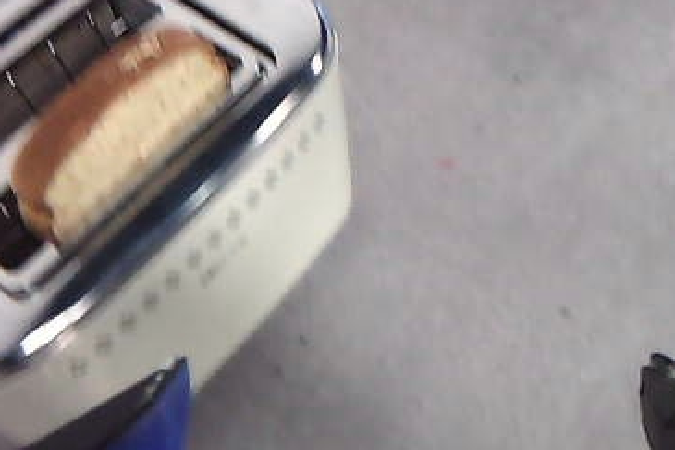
Would it be wrong to deny that the bread at pixel [117, 126] is to the right of the toaster at pixel [228, 249], from the camera's perspective? -> no
After mirroring the image top-to-bottom, is the toaster at pixel [228, 249] on the right or left side? -> left
